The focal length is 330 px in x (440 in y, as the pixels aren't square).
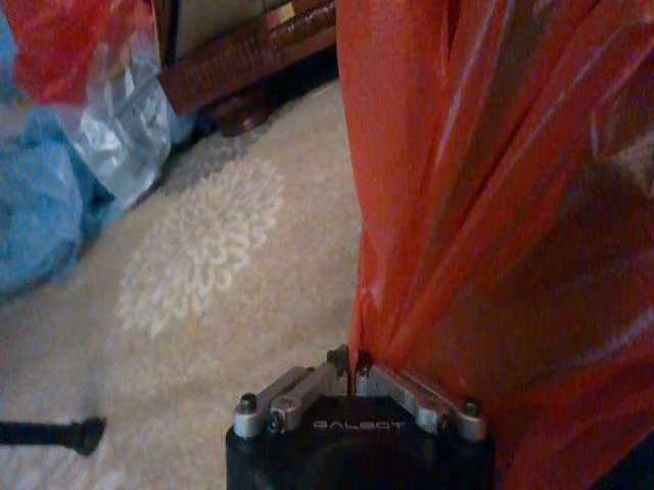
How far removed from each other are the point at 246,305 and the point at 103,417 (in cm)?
20.1

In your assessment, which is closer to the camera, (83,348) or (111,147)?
(83,348)

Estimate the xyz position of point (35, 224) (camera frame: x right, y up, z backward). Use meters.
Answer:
(-0.624, 0.037, -0.693)

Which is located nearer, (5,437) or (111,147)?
(5,437)

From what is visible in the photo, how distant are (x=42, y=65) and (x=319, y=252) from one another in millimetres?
706

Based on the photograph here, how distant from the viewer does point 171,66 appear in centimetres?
70.8

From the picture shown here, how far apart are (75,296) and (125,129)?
0.940 ft

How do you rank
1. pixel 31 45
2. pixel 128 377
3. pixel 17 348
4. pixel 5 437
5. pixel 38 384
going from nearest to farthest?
1. pixel 5 437
2. pixel 128 377
3. pixel 38 384
4. pixel 17 348
5. pixel 31 45

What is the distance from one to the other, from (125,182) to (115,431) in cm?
49.4

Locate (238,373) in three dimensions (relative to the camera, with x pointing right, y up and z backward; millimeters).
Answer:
(-106, -106, -376)

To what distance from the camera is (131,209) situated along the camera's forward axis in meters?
0.77

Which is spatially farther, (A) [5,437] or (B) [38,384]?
(B) [38,384]

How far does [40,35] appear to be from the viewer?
67.1cm

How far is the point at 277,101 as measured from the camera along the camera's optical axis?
0.81m

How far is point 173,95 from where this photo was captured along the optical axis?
0.73 meters

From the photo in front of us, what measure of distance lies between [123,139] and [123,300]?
1.044 ft

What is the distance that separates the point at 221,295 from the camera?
0.47 metres

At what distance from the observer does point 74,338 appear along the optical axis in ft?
1.77

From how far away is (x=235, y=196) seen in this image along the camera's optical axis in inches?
24.48

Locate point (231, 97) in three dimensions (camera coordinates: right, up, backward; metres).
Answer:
(-0.227, 0.255, -0.748)

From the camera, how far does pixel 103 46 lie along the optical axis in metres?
0.73

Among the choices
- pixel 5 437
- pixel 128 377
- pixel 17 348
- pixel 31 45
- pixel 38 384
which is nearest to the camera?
pixel 5 437

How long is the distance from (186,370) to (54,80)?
649 millimetres
